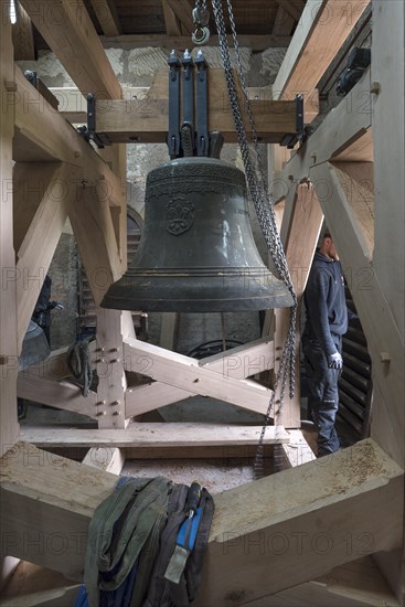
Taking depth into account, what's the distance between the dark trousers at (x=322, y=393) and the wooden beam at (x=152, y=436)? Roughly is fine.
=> approx. 5 feet
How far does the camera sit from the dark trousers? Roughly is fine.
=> approx. 15 feet
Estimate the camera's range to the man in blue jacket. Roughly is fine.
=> approx. 15 feet
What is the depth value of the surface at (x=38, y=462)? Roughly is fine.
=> approx. 7 feet
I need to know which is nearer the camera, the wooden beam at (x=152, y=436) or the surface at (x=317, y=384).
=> the wooden beam at (x=152, y=436)
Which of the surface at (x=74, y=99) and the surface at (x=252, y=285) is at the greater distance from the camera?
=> the surface at (x=74, y=99)
